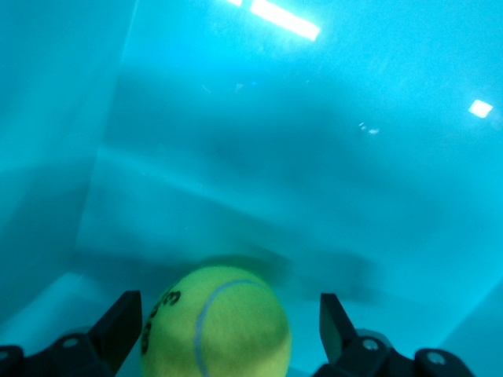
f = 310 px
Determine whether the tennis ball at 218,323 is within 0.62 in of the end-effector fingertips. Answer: no
